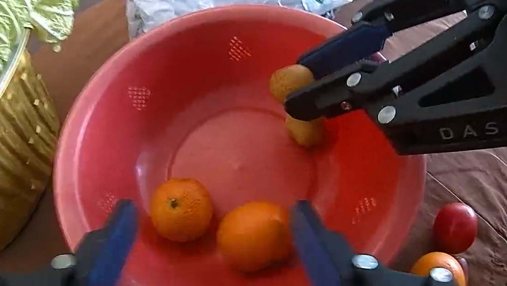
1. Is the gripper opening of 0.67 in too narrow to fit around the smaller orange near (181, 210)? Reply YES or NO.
YES
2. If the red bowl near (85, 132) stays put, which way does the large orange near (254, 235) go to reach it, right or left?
left
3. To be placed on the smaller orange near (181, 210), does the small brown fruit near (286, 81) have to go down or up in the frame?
down
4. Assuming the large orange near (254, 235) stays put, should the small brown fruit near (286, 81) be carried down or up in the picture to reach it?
down
